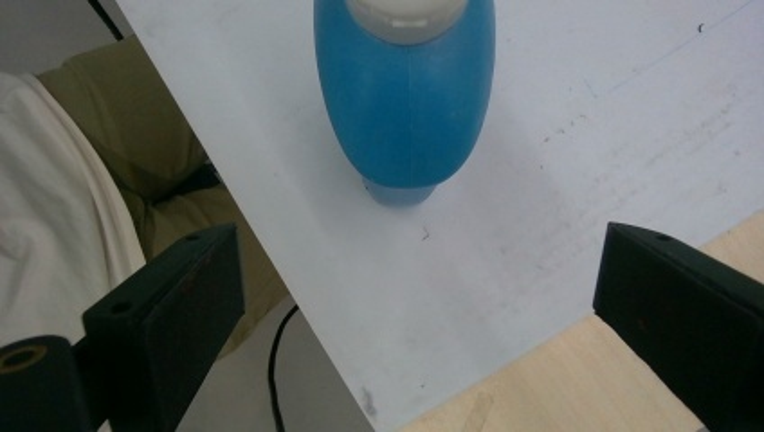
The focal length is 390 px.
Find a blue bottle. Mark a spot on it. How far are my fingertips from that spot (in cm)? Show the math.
Where the fingertips would meet: pixel (412, 238), depth ≈ 11.2 cm
Blue bottle: pixel (406, 99), depth ≈ 10.5 cm
Ahead = object depth − fingertip depth = 10.5 − 11.2 = -0.7 cm
Right of the fingertips ≈ -0.2 cm
Down from the fingertips ≈ -3.8 cm
Distance = √(ahead² + right² + down²) = √((-0.7)² + (-0.2)² + (-3.8)²) = 3.9 cm
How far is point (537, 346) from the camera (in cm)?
26.9
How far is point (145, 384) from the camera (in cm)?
6.0
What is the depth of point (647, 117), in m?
0.267
